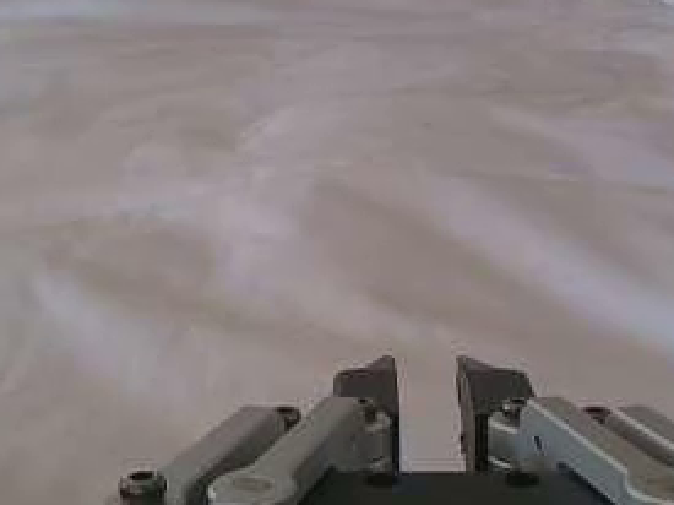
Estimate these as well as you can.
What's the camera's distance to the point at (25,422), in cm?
roughly 32.1 cm
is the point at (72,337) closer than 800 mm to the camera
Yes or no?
yes
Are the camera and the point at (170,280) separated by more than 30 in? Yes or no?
no
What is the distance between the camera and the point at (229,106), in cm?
roughly 62.9 cm
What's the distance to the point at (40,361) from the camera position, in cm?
roughly 35.3 cm
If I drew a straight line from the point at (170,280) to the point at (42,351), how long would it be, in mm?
roughly 63 mm
